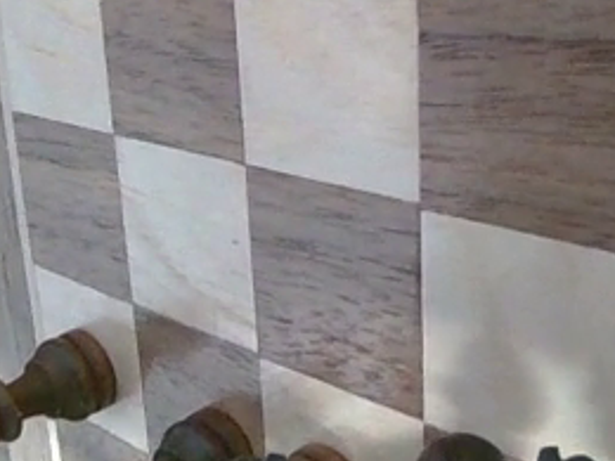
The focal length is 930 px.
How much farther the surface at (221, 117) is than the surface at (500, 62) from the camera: 1.4 inches.
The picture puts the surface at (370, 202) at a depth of 4.6 inches.
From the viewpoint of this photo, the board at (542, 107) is 3.8 inches away.
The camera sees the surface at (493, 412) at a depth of 4.4 inches.
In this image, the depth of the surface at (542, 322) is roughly 4.1 inches.
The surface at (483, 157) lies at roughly 4.0 inches from the camera.
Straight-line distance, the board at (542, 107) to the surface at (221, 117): 2.1 inches.
